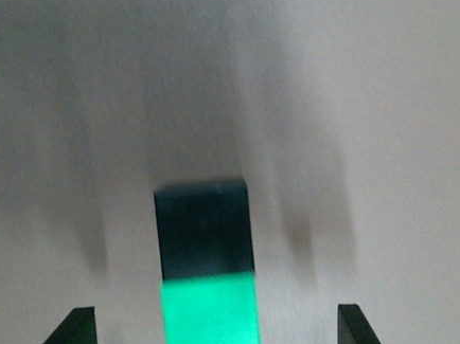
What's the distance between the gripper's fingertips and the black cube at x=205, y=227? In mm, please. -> About 45 millimeters.
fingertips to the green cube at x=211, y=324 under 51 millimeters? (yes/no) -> yes
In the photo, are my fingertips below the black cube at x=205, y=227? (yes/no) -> Yes.
